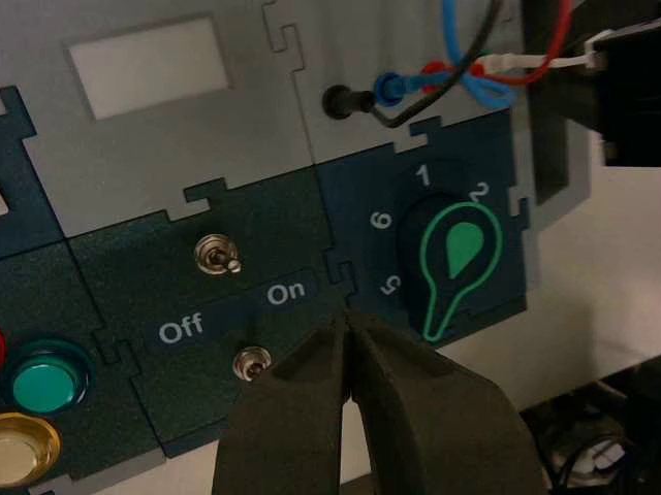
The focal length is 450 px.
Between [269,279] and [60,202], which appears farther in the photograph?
[269,279]

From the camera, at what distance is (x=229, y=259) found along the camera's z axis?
182 millimetres

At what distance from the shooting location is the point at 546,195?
0.232 metres

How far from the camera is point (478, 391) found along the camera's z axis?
0.082 metres

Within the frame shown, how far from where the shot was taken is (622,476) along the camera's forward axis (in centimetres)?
29.7

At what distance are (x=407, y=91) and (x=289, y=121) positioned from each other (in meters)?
0.051

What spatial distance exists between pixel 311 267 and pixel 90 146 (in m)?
0.098

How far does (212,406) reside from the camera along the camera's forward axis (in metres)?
0.197

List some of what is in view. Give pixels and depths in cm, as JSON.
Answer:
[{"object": "top switch", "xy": [218, 255], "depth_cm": 18.0}, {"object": "pale label plate", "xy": [149, 64], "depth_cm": 15.7}, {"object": "green knob", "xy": [449, 253], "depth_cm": 19.4}]

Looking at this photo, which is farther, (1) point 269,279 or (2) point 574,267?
(2) point 574,267

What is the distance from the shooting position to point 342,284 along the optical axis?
0.668 feet

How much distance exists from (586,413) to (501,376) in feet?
0.236

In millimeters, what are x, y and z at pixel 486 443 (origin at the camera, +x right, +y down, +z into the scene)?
(25, 31, 70)

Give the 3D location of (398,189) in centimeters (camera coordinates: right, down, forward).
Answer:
(3.0, -2.6, 20.1)

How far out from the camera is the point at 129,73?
0.155 metres

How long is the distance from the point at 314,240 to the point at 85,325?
97mm

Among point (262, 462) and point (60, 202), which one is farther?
point (60, 202)

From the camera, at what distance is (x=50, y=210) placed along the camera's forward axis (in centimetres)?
15.7
